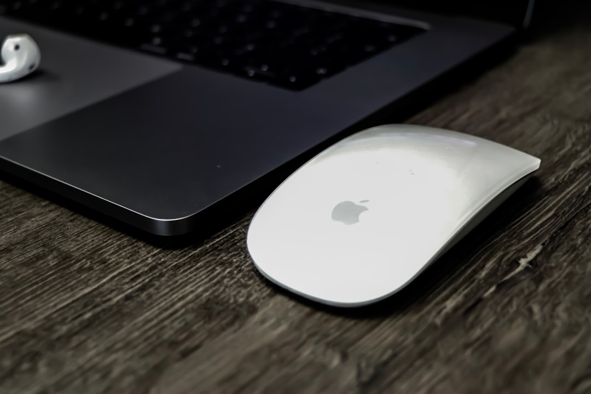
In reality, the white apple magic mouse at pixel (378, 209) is five centimetres wide.
